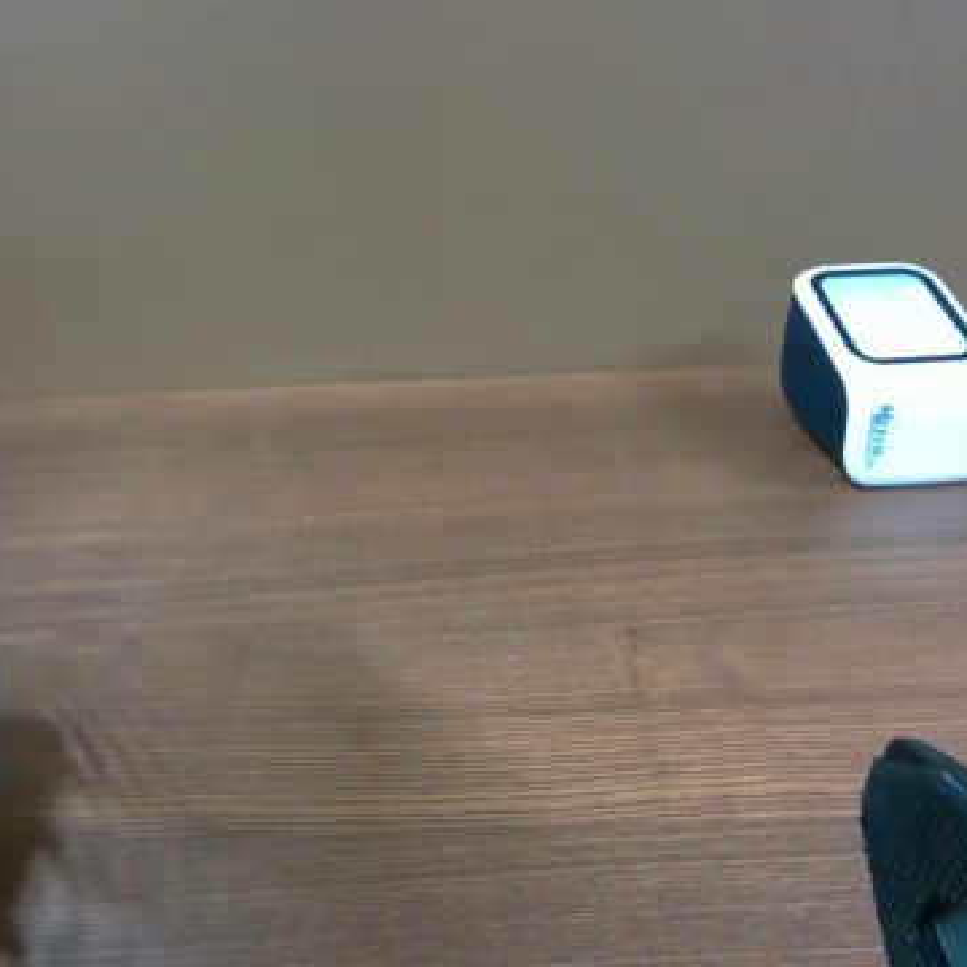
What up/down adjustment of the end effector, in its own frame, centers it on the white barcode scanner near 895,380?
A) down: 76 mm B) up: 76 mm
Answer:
A)
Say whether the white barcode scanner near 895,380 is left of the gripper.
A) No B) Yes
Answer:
A)
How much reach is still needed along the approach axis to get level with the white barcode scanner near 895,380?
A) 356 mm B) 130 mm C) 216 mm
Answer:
A)
